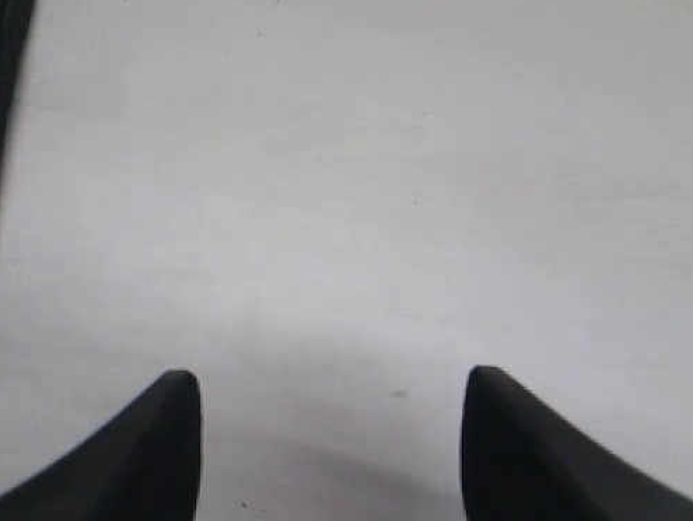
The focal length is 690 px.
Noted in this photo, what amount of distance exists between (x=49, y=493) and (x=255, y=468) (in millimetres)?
137

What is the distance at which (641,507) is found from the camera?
0.076 meters

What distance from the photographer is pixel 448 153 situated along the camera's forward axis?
224 mm

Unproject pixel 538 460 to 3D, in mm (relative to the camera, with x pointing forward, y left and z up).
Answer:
(87, -24, -25)

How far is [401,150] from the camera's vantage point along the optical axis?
224mm

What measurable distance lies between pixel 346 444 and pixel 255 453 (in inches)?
1.08

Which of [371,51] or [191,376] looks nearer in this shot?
[191,376]

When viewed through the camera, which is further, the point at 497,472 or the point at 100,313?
the point at 100,313

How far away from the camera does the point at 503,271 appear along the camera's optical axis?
0.219 m

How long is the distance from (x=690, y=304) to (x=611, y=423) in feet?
0.146

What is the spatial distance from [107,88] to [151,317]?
0.077 meters

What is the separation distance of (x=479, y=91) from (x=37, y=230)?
14.9 cm

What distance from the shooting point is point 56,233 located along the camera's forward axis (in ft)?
0.703

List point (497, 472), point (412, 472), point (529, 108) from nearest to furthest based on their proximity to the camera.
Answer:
point (497, 472) → point (412, 472) → point (529, 108)

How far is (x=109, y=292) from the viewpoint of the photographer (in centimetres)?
21.2

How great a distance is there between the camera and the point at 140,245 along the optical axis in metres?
0.215

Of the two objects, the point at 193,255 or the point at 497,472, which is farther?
the point at 193,255

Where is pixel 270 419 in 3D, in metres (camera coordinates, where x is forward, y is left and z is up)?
(0.208, 0.023, -0.048)

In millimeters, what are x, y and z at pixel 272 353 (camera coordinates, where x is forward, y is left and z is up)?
(211, 23, -29)

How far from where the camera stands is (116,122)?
0.221 metres

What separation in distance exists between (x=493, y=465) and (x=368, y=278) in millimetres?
117

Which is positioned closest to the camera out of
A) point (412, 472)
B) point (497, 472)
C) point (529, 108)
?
point (497, 472)

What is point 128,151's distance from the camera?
0.220 m
